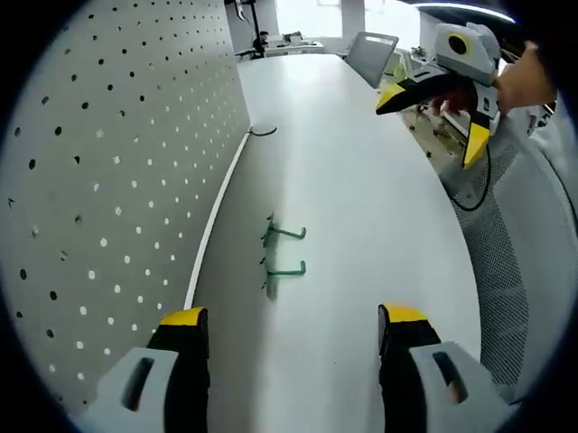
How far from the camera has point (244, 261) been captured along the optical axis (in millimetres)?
207

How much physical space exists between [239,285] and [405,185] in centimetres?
26.5

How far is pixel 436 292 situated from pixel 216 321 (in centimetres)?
24.3

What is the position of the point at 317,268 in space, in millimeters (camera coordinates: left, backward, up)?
(-27, -195, -50)

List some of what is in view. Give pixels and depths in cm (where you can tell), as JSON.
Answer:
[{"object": "white table", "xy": [361, 207], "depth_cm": 23.3}, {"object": "upright white pegboard", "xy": [108, 180]}]

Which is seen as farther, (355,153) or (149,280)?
(355,153)

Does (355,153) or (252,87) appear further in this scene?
(252,87)

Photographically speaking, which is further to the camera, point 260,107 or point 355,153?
point 260,107

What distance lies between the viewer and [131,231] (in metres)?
0.108

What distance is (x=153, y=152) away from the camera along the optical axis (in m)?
0.126

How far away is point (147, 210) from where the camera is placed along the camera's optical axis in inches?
4.98

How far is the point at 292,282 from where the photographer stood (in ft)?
0.618

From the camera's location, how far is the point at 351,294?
0.175 m

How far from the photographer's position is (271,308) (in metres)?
0.174

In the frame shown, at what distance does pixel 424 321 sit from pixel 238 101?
0.389m

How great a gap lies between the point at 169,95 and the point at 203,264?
192 millimetres

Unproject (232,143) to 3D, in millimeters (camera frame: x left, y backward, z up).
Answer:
(98, -291, 128)

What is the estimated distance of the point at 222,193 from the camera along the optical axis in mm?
265
